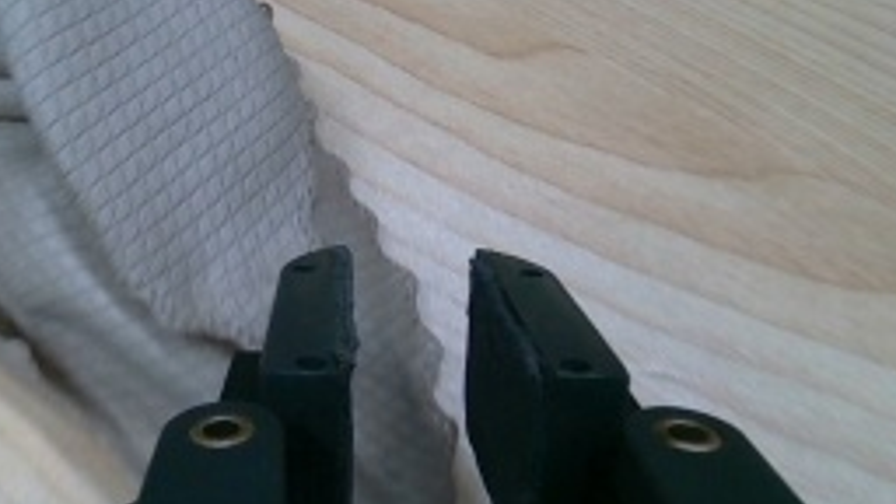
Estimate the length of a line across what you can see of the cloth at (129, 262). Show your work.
Actual size ≈ 6.6 cm
Edge pixels: (2, 349), (312, 139)
Apparent size = sqrt((312 - 2)^2 + (349 - 139)^2) = 374 px
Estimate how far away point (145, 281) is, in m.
0.116
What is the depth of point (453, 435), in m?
0.108
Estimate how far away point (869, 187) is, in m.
0.143
